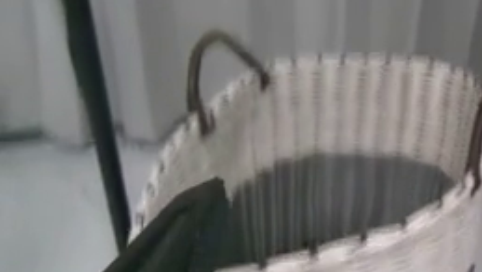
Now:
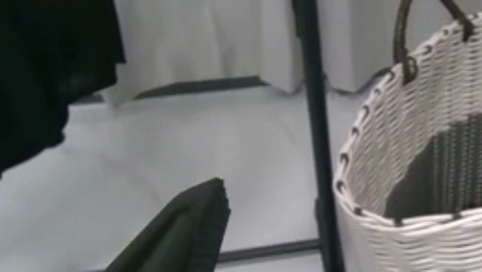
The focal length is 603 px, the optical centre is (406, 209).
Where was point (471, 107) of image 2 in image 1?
[276, 153]
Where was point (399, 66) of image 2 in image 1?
[194, 117]
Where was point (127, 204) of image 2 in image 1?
out of view
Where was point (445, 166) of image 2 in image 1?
[254, 215]
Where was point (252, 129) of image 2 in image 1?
[35, 188]
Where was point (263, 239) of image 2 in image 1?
out of view
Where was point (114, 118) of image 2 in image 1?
out of view
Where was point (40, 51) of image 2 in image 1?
out of view
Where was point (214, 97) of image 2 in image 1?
out of view
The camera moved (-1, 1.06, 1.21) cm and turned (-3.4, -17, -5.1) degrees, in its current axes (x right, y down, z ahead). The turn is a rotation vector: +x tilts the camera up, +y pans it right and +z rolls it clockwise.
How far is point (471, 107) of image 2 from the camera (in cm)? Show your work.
Match in image 1: (276, 153)
Lens distortion: small
With the camera's turn undone = (276, 153) rotated by (3.4, 17, 5.1) degrees = (464, 114)
Shift in x = 464 - 471 = -7 px, too small to triangulate
Estimated depth ≈ 82.4 cm
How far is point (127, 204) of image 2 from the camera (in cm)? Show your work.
Match in image 1: out of view, so can't triangulate
Estimated depth ≈ 117.9 cm
